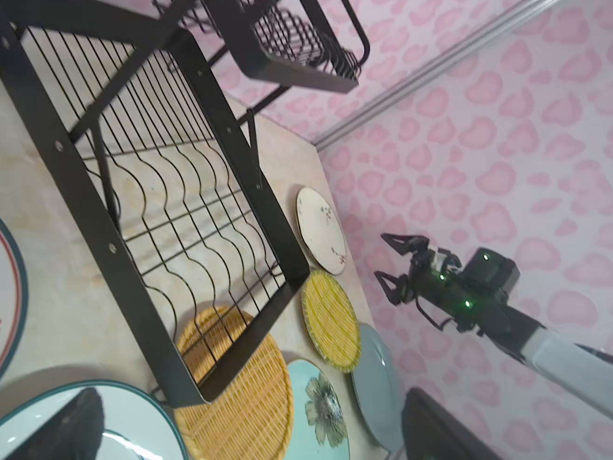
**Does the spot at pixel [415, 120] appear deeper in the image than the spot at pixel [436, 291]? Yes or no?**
yes

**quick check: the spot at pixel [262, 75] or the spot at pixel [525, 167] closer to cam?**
spot at pixel [262, 75]

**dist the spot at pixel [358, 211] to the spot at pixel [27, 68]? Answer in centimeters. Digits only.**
81.9

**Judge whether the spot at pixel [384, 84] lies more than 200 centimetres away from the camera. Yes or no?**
no

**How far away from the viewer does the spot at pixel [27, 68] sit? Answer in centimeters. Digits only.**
22.4

